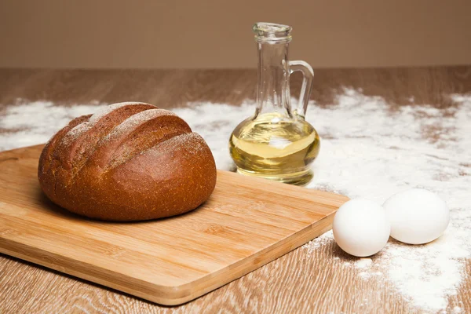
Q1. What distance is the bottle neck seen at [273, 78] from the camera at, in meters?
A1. 1.04 meters

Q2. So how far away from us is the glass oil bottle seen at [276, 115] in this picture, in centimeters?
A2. 106 centimeters

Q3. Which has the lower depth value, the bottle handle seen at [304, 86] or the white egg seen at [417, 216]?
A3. the white egg

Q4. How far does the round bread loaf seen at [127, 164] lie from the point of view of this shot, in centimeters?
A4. 92 centimeters

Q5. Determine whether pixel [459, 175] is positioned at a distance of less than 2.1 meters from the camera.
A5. yes

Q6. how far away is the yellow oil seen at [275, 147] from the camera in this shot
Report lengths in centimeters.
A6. 103 centimeters

